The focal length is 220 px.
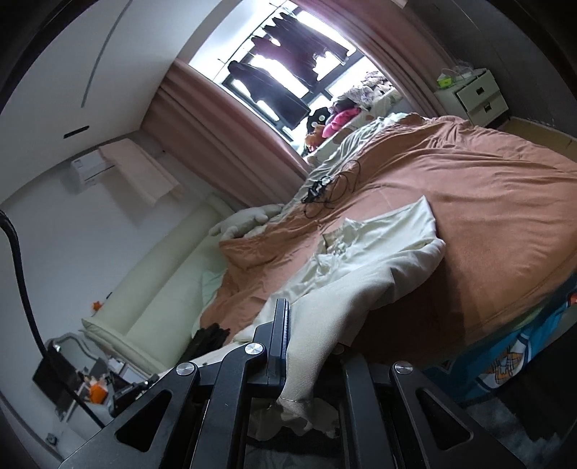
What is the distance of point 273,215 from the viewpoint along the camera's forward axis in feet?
5.71

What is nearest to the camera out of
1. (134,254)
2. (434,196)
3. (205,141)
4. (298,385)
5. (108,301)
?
(298,385)

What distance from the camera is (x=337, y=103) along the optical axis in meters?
1.66

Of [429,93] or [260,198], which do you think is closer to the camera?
[429,93]

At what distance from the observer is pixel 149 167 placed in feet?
5.57

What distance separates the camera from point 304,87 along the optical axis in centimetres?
202.8

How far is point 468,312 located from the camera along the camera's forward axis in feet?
0.77

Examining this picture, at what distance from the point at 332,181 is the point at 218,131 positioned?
1.35m

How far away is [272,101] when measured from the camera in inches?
73.73

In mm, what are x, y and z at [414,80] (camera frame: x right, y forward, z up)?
(937, 1119, 1272)

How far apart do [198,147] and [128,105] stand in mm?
898

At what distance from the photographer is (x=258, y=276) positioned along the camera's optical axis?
1229mm

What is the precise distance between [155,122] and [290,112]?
4.893 feet

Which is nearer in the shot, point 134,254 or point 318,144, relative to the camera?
point 134,254

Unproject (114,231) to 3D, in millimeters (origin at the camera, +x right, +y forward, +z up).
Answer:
(-1433, 1387, 146)

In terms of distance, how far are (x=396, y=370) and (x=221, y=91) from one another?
2.23 metres

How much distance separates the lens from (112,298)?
1093mm

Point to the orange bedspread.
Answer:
(487, 216)
